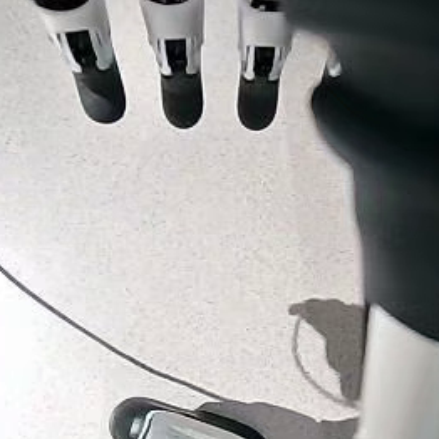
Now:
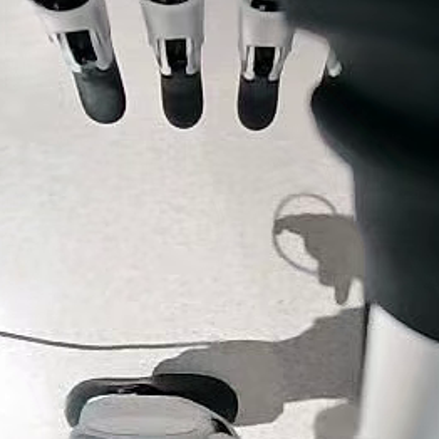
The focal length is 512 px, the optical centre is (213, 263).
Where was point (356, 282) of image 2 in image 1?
hidden
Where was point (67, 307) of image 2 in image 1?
[139, 320]
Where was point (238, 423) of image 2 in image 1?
out of view
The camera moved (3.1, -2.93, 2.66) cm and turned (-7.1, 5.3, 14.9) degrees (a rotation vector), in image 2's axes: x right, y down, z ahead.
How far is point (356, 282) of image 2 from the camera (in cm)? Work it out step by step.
Match in image 1: hidden, so can't triangulate
Depth ≈ 66.9 cm
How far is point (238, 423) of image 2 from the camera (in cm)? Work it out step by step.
Match in image 1: out of view, so can't triangulate
Depth ≈ 60.4 cm
